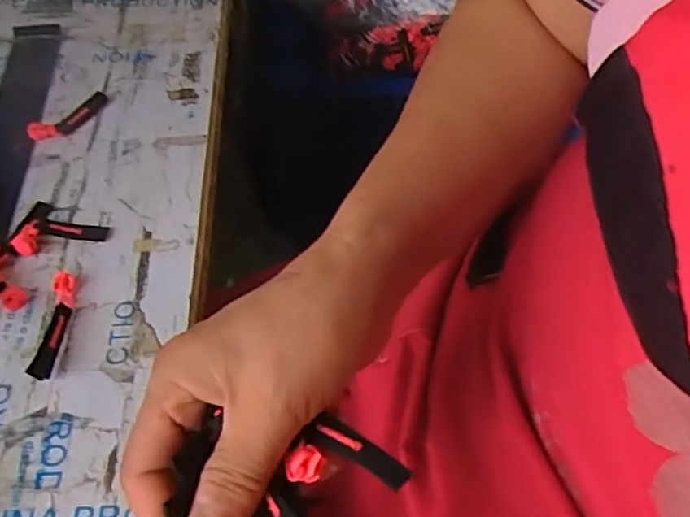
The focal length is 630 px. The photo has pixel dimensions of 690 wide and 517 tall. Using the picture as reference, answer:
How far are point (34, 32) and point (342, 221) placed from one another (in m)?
0.409

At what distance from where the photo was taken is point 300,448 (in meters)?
0.236

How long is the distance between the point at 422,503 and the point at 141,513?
16.6 cm

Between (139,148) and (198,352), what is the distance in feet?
0.879

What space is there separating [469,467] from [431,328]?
3.25 inches

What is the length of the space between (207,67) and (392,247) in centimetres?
32.4

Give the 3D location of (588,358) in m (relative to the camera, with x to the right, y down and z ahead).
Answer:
(0.095, 0.039, 0.246)

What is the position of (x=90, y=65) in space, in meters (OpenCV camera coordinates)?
(-0.205, -0.156, 0.509)

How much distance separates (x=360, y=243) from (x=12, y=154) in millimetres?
332

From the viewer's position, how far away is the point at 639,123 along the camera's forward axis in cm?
19.4

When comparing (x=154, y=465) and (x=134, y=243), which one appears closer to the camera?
(x=154, y=465)

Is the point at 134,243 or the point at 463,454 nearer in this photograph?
the point at 463,454

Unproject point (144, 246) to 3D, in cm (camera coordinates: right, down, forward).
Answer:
(-13.0, -0.8, 40.9)

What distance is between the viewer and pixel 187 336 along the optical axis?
0.246 meters

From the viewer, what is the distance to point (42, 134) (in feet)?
1.512

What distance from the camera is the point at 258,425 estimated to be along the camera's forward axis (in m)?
0.225

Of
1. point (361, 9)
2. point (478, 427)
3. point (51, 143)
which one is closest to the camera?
point (478, 427)

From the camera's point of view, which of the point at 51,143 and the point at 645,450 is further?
the point at 51,143

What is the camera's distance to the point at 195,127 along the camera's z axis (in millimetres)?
473

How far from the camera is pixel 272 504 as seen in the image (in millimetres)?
231

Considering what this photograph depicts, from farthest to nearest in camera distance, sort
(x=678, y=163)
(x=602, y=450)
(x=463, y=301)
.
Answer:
(x=463, y=301)
(x=602, y=450)
(x=678, y=163)

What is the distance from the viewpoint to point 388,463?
0.228m

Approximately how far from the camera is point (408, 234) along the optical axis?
10.29 inches
